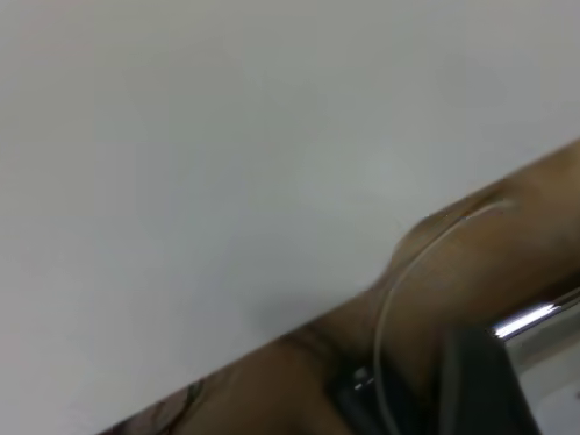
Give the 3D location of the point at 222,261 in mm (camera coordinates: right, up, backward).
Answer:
(-47, -30, -499)

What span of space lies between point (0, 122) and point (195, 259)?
0.169 meters

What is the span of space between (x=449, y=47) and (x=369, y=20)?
0.059 metres

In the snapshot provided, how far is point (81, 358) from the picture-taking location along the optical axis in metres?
0.503

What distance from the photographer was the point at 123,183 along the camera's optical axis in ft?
1.662

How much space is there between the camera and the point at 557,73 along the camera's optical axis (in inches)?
19.12

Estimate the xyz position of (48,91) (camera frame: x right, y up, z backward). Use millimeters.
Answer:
(-170, 89, -513)

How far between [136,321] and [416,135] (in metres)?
0.234

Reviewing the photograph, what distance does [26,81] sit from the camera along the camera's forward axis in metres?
0.515

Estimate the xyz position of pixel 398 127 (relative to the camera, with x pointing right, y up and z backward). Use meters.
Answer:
(0.076, 0.063, -0.493)

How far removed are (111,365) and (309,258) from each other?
155 millimetres

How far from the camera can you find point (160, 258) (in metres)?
0.502

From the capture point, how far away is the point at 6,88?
51.6cm

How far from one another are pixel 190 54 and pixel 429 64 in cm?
16.9

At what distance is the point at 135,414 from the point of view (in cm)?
50.1

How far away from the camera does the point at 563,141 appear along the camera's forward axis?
484 millimetres

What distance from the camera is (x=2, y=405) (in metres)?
0.506

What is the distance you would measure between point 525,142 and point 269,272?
200 mm
